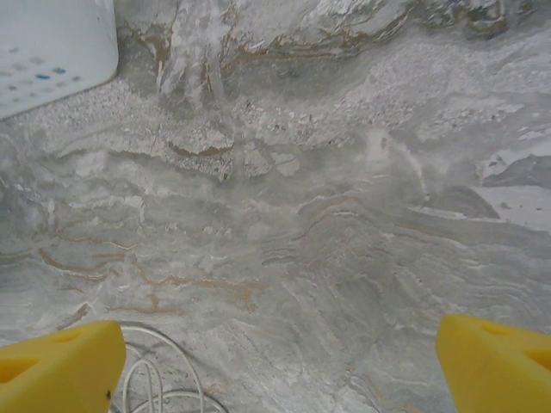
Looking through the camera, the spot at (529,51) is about 15.9 cm away.
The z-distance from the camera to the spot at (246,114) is 18.9 cm.
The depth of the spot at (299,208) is 17.1 cm.
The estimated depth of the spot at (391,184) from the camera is 16.2 cm.
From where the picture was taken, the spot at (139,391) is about 17.2 cm away.
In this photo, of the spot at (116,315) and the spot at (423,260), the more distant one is the spot at (116,315).
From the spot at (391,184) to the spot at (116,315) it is 16.1 cm.
